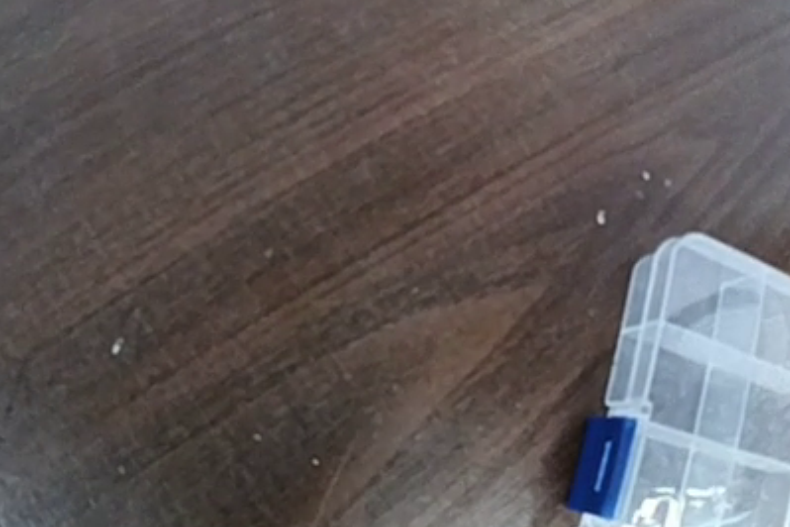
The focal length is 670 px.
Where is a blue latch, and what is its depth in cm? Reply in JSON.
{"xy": [602, 466], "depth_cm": 15.4}
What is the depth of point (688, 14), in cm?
20.0
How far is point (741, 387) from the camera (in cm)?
17.0
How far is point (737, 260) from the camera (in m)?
0.171
